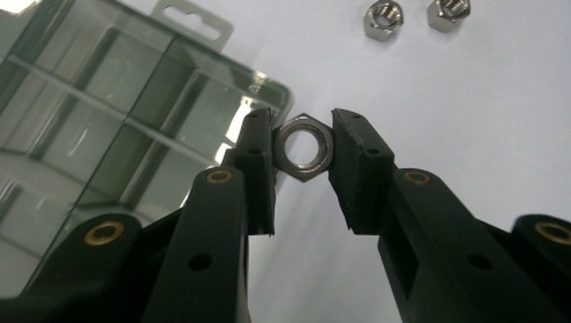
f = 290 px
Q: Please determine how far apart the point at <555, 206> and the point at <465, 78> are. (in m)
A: 0.098
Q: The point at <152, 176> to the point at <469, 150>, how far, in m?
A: 0.197
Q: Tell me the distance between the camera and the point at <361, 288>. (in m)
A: 0.173
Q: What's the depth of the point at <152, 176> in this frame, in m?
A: 0.175
